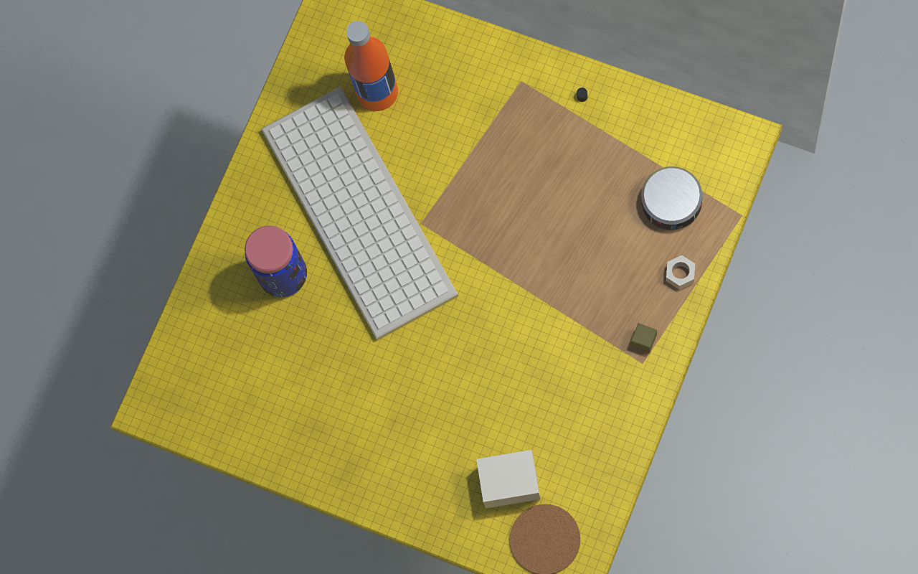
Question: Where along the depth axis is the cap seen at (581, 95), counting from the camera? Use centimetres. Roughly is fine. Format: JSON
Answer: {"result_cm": 327}

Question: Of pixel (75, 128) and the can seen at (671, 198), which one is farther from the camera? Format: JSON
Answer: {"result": "pixel (75, 128)"}

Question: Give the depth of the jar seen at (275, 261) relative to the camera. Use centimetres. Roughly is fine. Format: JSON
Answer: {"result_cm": 312}

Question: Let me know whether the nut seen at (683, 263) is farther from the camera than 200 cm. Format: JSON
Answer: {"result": true}

